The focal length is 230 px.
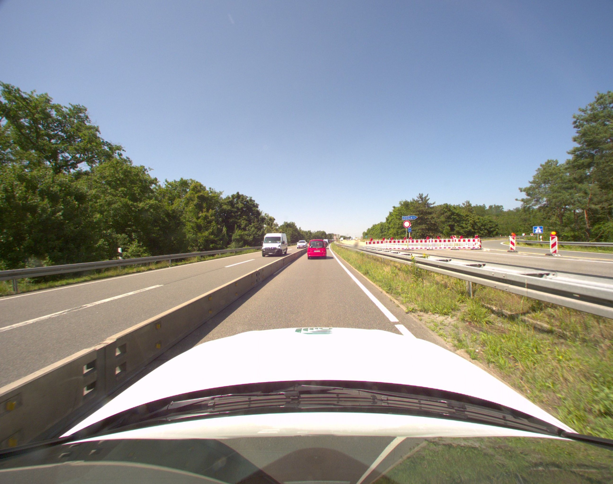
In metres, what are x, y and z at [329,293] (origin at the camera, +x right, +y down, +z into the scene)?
(0.55, 1.52, 6.64)

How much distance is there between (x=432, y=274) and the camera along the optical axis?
19.1 feet

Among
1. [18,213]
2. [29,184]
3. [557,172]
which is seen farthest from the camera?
[557,172]

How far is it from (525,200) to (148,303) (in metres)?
56.6

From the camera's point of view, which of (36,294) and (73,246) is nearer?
(36,294)

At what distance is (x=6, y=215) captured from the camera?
10.3 metres

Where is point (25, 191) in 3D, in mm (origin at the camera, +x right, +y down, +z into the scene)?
(-13124, -2225, 10549)

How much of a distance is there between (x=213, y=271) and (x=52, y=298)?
6.25 m

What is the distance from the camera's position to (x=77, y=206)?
12.6m

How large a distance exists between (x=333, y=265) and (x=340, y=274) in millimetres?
3497

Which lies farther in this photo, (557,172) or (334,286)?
(557,172)

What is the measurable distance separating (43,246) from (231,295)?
40.0 feet

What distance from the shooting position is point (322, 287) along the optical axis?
7382mm

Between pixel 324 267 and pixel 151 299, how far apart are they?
8.51 meters

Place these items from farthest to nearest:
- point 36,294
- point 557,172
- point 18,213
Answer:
point 557,172 → point 18,213 → point 36,294

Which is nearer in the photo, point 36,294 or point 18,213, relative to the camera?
point 36,294

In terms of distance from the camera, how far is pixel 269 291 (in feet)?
23.0

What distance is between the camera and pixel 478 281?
4.22 metres

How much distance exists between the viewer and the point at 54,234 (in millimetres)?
11596

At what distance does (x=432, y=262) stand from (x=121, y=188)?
78.2 feet

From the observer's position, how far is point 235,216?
48.6 metres

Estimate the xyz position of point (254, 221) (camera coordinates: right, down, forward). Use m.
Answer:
(-11.95, -3.92, 48.56)

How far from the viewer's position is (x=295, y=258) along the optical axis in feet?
67.2
